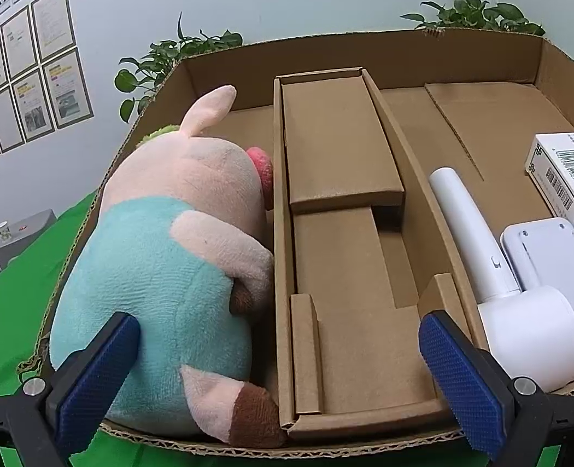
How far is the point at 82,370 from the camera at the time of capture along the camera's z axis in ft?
0.240

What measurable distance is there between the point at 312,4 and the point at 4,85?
1.172m

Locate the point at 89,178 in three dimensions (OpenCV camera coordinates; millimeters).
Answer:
(-728, -196, 1076)

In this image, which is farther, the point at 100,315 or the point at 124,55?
the point at 124,55

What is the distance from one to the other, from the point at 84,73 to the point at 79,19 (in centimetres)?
19.5

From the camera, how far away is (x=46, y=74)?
85.4cm

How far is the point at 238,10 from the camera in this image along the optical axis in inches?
32.44

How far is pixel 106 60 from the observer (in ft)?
2.821

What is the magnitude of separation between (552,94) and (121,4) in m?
1.116

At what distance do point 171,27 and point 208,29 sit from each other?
11.8 cm

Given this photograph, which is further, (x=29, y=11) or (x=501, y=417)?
(x=29, y=11)

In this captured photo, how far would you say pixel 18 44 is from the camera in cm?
77.3

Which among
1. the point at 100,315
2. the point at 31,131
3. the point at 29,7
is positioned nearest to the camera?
the point at 100,315

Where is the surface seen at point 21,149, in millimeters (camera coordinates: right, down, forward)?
(-1047, -316, 986)

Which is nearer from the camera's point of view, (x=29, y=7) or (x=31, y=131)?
(x=29, y=7)

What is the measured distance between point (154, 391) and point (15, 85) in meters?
1.368

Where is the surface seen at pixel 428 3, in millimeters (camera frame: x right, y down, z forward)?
(438, -685, 774)

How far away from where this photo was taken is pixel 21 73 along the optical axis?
0.835 metres

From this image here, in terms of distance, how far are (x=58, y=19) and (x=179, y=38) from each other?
47.1 cm

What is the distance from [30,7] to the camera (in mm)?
708

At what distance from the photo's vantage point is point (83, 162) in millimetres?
1043

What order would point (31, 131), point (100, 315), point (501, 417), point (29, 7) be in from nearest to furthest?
1. point (501, 417)
2. point (100, 315)
3. point (29, 7)
4. point (31, 131)

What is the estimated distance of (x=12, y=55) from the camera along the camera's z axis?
78.9 centimetres
